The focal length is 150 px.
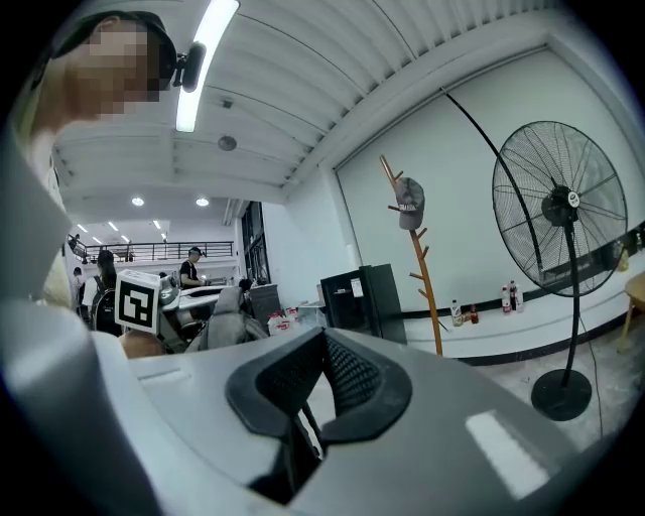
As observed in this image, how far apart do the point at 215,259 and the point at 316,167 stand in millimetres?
6219

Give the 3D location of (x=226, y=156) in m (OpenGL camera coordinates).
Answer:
(-1.431, 1.396, -1.733)

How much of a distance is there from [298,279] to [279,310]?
0.64 meters

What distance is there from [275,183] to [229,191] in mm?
864

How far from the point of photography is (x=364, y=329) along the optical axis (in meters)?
0.84

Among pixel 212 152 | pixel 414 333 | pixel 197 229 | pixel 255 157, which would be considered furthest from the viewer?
pixel 197 229

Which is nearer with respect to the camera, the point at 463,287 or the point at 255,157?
the point at 463,287

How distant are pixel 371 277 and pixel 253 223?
19.254ft

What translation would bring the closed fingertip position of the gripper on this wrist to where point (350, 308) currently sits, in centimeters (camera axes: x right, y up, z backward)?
(16.0, -29.4, -80.8)

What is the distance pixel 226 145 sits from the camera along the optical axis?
48.02 inches

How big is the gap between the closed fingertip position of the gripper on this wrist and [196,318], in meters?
0.20

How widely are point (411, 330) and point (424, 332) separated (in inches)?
5.68

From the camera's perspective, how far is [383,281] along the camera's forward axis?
0.95 meters

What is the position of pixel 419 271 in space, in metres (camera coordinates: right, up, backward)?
(0.926, -0.177, -1.354)

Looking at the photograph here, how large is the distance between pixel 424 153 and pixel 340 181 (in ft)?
3.93

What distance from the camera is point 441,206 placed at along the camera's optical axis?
1173 mm

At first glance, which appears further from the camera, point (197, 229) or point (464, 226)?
point (197, 229)

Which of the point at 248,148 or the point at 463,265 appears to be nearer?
the point at 463,265

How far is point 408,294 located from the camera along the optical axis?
1.44 m

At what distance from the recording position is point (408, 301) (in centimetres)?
143.1

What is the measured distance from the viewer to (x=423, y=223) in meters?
1.31

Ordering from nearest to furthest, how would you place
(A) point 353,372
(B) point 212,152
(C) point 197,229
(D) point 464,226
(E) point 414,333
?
(A) point 353,372 → (D) point 464,226 → (E) point 414,333 → (B) point 212,152 → (C) point 197,229

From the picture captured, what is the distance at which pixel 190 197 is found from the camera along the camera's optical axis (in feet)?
15.63

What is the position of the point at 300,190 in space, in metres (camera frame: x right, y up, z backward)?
(-0.431, 1.085, -2.495)

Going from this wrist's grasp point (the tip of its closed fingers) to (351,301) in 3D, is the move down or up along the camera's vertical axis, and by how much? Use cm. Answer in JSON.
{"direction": "down", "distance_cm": 24.5}

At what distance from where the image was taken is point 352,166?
1.94 metres

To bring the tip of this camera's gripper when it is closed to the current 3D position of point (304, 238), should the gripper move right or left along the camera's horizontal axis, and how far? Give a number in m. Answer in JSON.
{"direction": "left", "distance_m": 0.331}
